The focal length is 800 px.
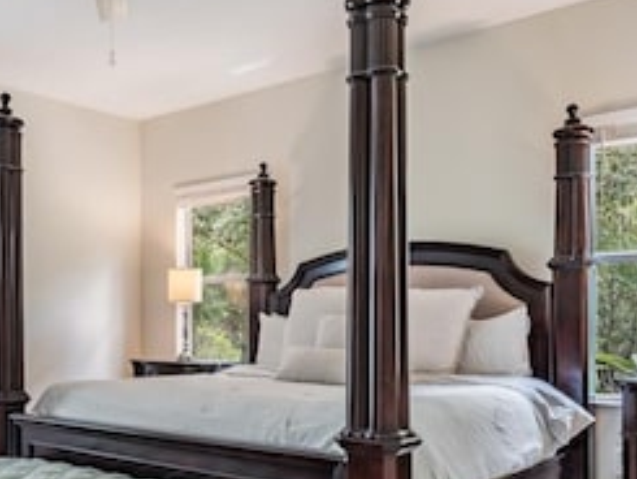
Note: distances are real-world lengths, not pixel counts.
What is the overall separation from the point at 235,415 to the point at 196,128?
3.82 meters

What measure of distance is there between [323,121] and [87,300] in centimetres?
221

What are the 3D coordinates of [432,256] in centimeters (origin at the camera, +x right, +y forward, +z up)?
(64, 508, -13)

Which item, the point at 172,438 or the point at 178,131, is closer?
the point at 172,438

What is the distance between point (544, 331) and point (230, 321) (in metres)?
2.38

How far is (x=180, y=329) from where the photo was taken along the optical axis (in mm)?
6325

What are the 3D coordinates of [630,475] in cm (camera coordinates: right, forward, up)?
(143, 407, -113)

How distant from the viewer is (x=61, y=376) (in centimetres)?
578

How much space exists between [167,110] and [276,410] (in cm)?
408

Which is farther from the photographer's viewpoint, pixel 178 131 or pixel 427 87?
pixel 178 131

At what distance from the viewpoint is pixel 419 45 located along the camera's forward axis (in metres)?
5.32

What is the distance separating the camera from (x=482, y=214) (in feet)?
16.6

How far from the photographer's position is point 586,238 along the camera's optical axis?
4646 millimetres

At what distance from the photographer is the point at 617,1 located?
4.80 meters

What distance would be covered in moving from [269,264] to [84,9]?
2.19m

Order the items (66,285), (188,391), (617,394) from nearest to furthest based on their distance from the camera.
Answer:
(188,391), (617,394), (66,285)

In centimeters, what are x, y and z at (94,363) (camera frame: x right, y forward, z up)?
(-177, 608, -97)

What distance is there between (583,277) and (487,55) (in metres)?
1.42

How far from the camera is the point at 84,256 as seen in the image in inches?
239

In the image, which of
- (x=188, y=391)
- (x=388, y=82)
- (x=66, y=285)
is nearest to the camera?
(x=388, y=82)

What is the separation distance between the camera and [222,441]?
2931mm

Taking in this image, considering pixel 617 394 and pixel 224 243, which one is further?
pixel 224 243

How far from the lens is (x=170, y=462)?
304 cm
